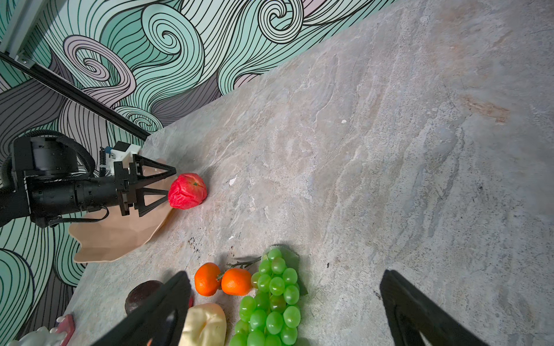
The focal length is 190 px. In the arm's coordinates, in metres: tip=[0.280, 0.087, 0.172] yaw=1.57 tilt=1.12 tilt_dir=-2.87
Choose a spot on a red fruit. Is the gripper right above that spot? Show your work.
Red fruit: at (187, 193)
Going straight down, the gripper lands at: (354, 295)
Offset right in the image ≈ -0.281 m
Offset up in the image ≈ 0.168 m
Image right, in the arm's axes = (cos(yaw), sin(yaw)) = (cos(1.57), sin(1.57)) = (0.001, 1.000)
Image up, in the arm's axes = (-sin(yaw), cos(yaw)) = (-1.000, 0.001)
Move = offset right * image right + offset up * image up = -0.281 * (0.001, 1.000) + 0.168 * (-1.000, 0.001) = (-0.168, -0.281) m
Goal = tip + move = (0.280, 0.087) + (-0.168, -0.281) = (0.112, -0.194) m
Distance to move = sqrt((-0.168)^2 + (-0.281)^2) = 0.327 m
Lined up (within 0.02 m)? 0.327 >= 0.02, so no
